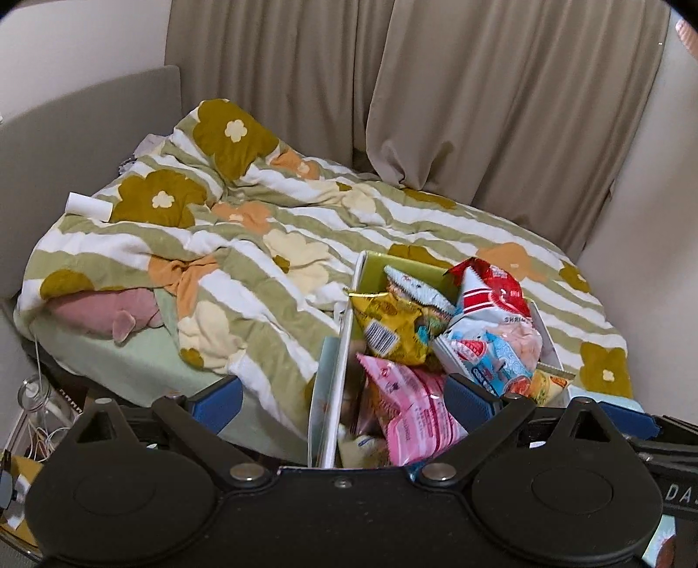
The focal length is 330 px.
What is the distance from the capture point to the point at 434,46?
89.3 cm

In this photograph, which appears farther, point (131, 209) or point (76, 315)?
point (131, 209)

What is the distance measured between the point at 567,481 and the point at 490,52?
54.91 inches

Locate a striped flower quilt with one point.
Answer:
[271, 245]

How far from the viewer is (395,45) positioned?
88.0 centimetres

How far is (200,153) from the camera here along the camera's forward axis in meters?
0.914

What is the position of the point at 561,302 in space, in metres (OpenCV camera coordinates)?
(0.757, -0.002, 0.940)

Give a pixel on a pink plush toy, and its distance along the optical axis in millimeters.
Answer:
[109,310], 537 millimeters

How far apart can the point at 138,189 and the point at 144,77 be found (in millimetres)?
552

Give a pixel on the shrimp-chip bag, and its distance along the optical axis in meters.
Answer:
[497,299], 0.271 meters

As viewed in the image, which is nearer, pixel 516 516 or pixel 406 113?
pixel 516 516

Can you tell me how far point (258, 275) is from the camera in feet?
2.206

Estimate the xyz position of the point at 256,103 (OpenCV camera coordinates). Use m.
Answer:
(-0.373, -0.862, 1.180)

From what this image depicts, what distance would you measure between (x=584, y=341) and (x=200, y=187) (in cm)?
128.5

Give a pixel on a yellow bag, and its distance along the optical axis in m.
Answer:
(393, 328), 0.261 m

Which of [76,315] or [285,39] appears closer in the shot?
[76,315]

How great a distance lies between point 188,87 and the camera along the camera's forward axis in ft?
3.560

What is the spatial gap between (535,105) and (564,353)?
102.0 cm

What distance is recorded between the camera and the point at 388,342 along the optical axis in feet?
0.847

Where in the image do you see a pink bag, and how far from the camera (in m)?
(410, 406), 0.223 m

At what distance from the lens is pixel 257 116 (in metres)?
1.222

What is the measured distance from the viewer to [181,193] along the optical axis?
31.37 inches
